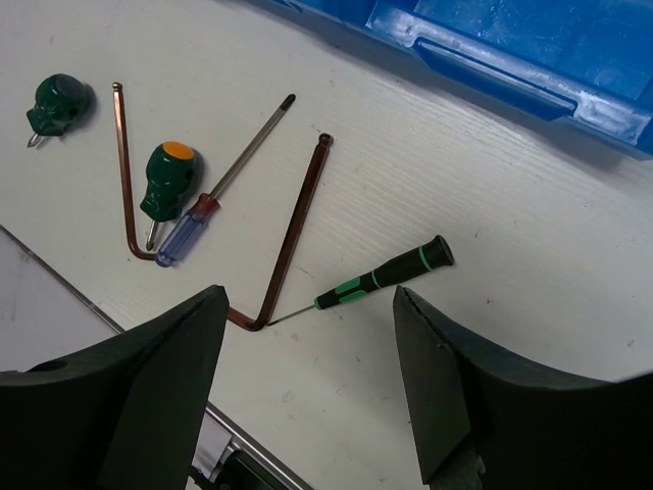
Operator: To get the blue three-compartment tray at (531, 71) more centred, should the arm rotate the camera a bit left?
Robot: no
Operator: If the camera swivels sideways, in which direction, left or right, does the blue three-compartment tray at (531, 71) get centred before it is lost?
Robot: right
